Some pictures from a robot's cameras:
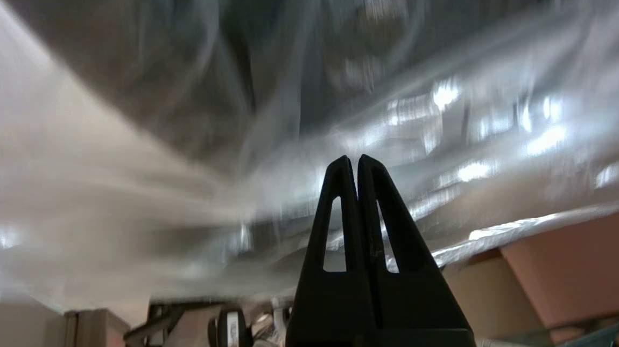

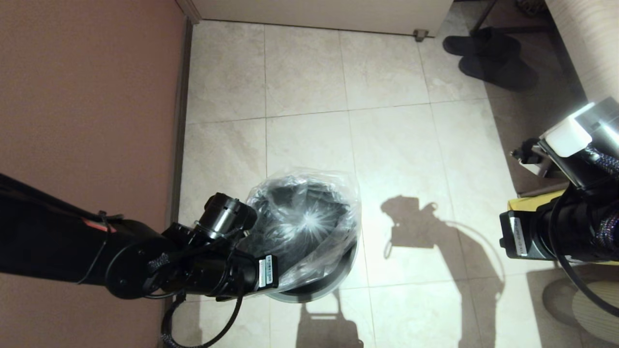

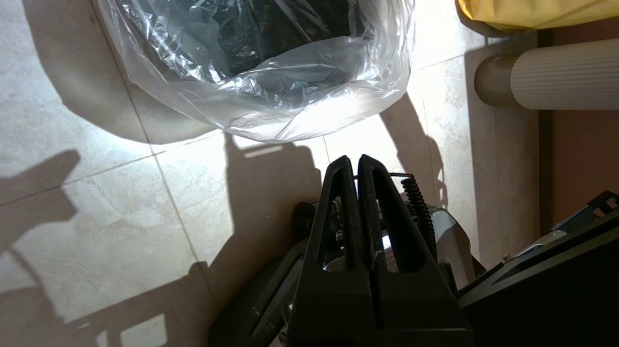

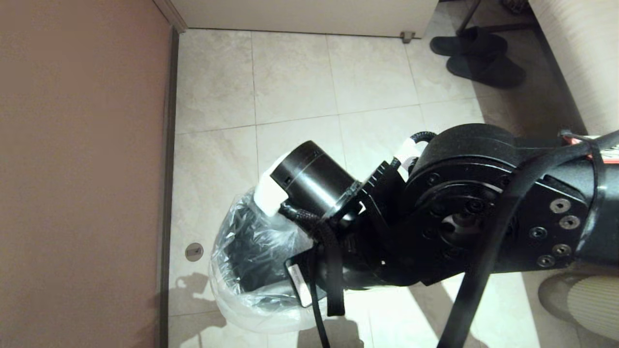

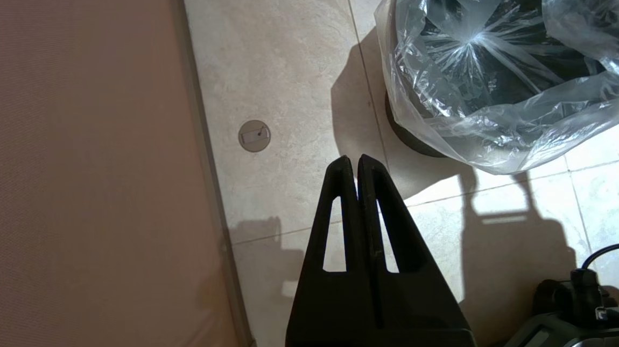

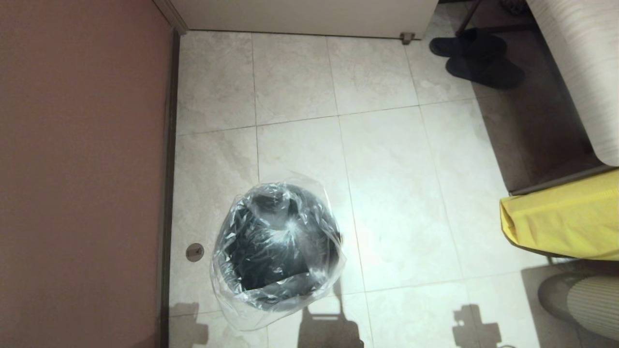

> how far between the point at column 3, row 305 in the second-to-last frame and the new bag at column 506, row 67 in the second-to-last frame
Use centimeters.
53.0 centimeters
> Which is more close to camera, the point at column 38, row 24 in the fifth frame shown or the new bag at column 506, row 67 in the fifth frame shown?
The point at column 38, row 24 in the fifth frame shown
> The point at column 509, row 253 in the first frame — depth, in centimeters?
125.3 centimeters
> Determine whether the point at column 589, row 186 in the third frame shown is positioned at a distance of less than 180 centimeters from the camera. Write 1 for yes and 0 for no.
1
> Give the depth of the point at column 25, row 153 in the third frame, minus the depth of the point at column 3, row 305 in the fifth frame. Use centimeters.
24.5 centimeters
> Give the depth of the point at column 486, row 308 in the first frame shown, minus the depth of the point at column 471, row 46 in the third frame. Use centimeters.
25.9 centimeters
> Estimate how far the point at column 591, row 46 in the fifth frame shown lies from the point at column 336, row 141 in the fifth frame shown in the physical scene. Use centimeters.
37.8 centimeters
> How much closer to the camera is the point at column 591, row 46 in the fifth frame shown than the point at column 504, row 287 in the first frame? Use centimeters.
86.6 centimeters
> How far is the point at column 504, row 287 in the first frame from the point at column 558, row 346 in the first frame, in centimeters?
93.9 centimeters
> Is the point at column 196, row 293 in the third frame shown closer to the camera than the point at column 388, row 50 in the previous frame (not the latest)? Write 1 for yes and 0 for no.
0
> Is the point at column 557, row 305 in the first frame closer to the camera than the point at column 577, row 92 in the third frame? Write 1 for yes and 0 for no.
0
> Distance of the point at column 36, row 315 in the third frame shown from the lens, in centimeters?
49.1 centimeters
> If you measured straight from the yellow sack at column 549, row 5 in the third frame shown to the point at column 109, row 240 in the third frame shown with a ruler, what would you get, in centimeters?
95.3 centimeters
